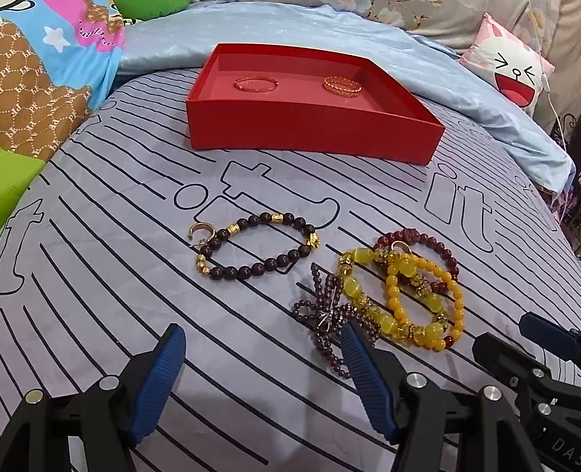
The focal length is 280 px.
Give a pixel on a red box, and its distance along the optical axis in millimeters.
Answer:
(307, 129), 230 millimeters

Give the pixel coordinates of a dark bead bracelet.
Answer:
(261,246)

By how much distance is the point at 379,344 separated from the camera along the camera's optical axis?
0.15m

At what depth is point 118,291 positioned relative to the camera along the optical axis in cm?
14.2

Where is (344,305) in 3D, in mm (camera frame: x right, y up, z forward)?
(31, -39, 156)

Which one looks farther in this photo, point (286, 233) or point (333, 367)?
point (286, 233)

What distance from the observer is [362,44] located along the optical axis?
536 mm

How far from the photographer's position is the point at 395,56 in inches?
20.69

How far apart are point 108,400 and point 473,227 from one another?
0.28 m

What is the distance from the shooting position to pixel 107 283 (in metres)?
0.14

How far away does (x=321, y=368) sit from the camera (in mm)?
134

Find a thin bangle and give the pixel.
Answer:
(256, 85)

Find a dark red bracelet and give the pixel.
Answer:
(439, 246)

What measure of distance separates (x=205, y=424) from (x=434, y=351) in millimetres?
136

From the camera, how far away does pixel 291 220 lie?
0.624 feet

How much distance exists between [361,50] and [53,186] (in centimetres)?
57.3

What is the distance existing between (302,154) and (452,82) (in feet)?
1.77

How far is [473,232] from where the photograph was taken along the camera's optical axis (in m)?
0.22

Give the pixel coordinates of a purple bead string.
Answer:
(325, 319)

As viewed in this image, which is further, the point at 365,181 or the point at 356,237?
the point at 365,181

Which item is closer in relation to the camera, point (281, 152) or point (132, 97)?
point (281, 152)

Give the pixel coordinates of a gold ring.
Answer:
(198, 231)

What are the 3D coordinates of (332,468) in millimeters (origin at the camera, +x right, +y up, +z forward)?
(24, -110, 100)
